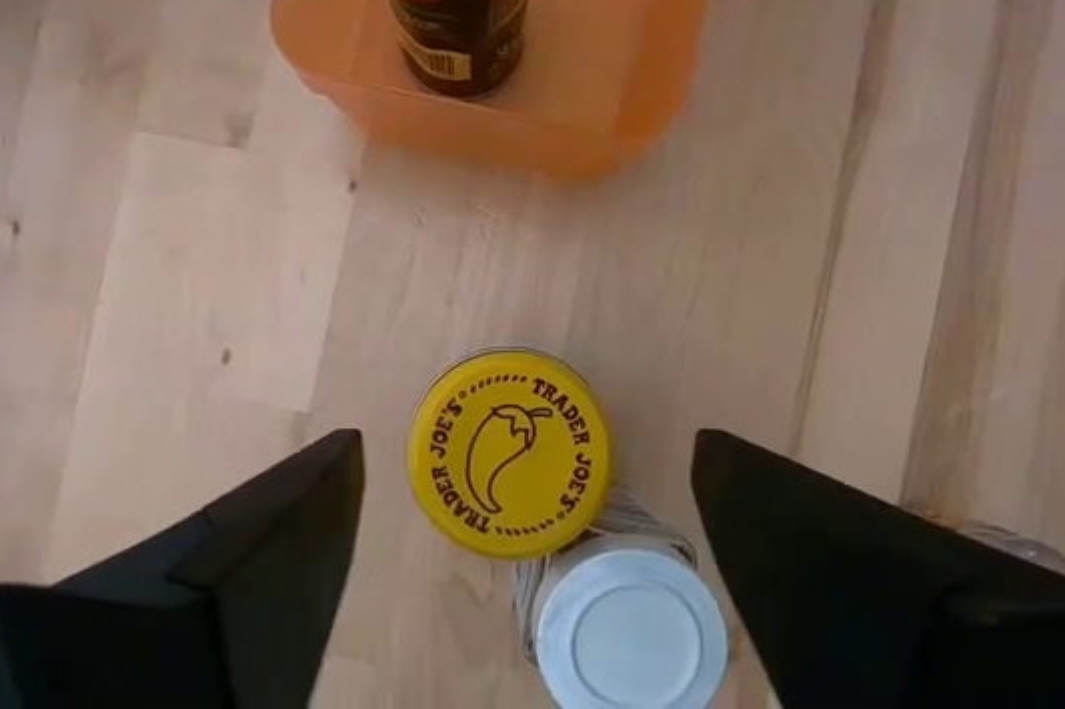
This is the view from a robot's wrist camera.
Q: Estimate the real-world distance between the white-lidded jar near (x=627, y=617) and the yellow lid near (x=507, y=445).
1. 5 centimetres 2. 16 centimetres 3. 11 centimetres 4. 7 centimetres
A: 1. 5 centimetres
Q: Do you know how wide the yellow lid near (x=507, y=445) is?
1. 9 centimetres 2. 6 centimetres 3. 5 centimetres
A: 3. 5 centimetres
Q: i need the depth for the orange tray near (x=587, y=105)
1. 53 centimetres 2. 26 centimetres
A: 2. 26 centimetres
